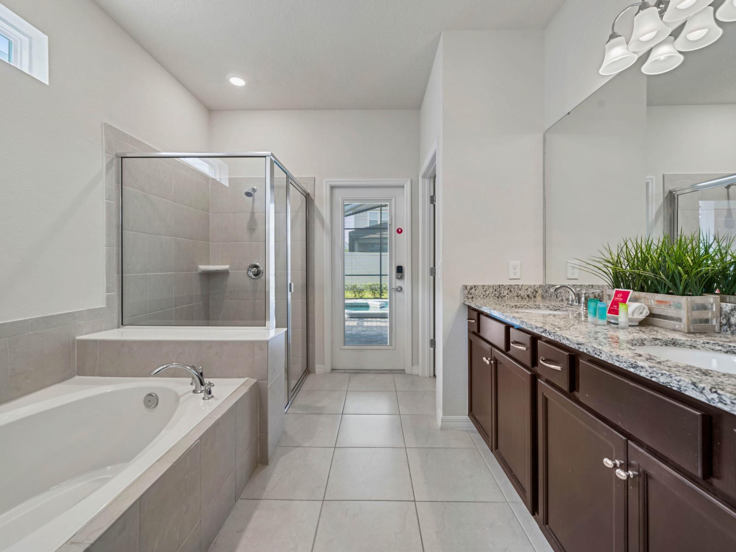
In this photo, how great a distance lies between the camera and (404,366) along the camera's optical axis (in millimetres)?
3336

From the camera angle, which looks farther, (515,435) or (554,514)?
(515,435)

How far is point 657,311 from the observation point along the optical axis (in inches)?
48.4

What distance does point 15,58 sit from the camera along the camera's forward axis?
1.51 metres

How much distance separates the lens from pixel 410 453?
1931 mm

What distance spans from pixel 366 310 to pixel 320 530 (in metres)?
2.10

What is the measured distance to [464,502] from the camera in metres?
1.53

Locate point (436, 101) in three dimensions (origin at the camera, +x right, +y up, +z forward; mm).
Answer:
(494, 1250, 2338)

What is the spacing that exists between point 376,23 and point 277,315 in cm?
202

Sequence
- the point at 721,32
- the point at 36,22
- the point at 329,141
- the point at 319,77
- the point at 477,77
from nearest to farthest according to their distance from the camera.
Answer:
the point at 721,32
the point at 36,22
the point at 477,77
the point at 319,77
the point at 329,141

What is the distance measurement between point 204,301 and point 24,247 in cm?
89

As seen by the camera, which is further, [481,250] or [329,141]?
[329,141]

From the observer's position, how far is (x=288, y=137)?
319 cm

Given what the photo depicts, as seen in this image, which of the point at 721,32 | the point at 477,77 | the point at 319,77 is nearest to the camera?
the point at 721,32

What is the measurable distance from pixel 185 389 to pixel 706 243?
225 centimetres

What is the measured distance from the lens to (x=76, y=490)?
136cm

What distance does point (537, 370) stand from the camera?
4.18ft

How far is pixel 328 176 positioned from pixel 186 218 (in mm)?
1411

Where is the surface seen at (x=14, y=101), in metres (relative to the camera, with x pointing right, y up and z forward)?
(-1.58, 0.78, 1.46)

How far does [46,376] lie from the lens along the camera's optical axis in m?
1.61

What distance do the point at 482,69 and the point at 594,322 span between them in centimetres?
175

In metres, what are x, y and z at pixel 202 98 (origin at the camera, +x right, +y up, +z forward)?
(-1.50, 1.61, 2.96)
